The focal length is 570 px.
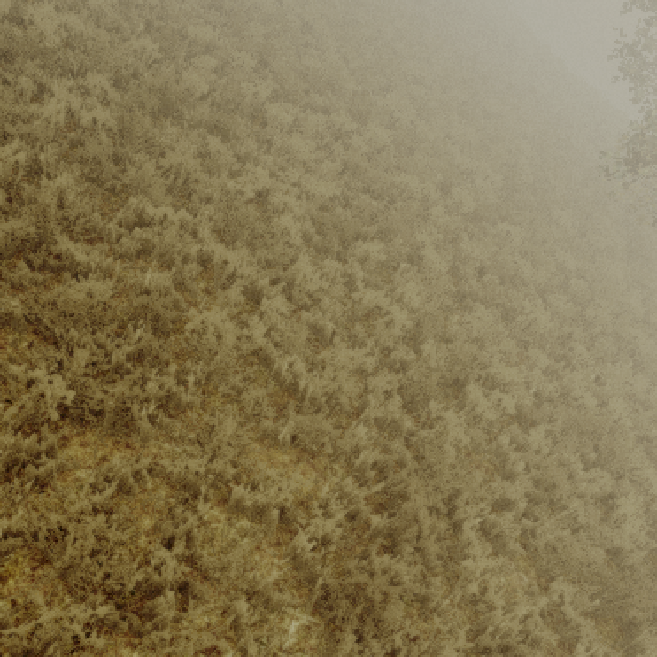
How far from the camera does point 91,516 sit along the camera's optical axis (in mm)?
4103

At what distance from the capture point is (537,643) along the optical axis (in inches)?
209

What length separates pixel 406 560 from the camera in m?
5.18

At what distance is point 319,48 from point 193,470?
12672 mm

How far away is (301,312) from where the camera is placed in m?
7.29

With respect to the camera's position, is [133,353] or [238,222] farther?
[238,222]

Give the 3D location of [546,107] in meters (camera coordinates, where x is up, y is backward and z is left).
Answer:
(9.04, -22.10, -8.91)

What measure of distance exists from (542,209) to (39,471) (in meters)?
12.8

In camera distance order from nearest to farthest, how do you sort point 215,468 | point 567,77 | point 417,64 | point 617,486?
point 215,468 → point 617,486 → point 417,64 → point 567,77

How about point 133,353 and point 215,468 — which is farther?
point 133,353

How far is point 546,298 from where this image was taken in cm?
1048

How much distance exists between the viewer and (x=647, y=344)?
33.6ft

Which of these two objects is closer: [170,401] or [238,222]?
[170,401]

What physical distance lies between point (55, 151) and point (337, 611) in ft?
20.5

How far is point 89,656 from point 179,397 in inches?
86.7

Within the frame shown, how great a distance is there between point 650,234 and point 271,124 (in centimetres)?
1209

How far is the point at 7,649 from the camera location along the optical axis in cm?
381

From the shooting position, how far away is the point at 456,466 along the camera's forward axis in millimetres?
6173

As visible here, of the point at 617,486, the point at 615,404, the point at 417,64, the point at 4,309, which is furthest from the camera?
the point at 417,64

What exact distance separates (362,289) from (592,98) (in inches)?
1124

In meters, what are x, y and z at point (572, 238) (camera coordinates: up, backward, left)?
(2.19, -13.14, -5.92)

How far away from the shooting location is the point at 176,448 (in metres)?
5.24
